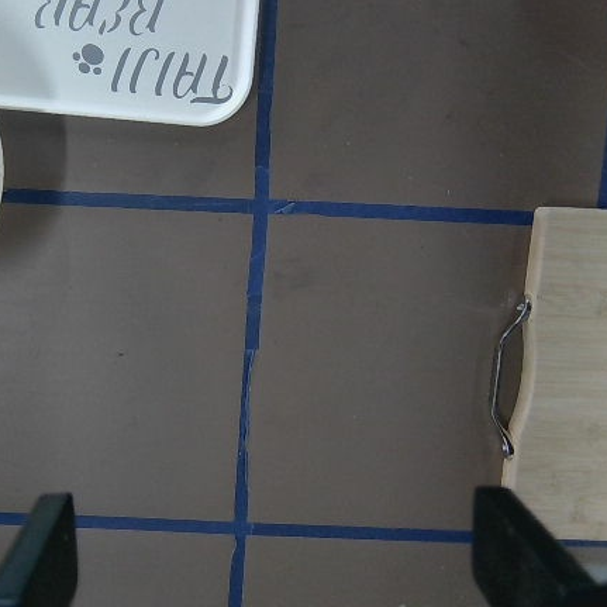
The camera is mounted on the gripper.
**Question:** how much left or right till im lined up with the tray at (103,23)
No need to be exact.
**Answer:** Left 0.09 m.

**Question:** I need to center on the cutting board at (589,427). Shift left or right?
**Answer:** Right.

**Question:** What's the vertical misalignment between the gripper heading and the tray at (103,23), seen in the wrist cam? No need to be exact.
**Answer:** Up 0.19 m.

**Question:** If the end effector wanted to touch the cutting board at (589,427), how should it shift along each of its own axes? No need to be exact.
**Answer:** Right 0.25 m, down 0.09 m, forward 0.29 m.

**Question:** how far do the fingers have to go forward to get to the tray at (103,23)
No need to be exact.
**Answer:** 0.29 m.

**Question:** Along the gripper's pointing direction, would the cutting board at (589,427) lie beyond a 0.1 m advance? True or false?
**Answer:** True.

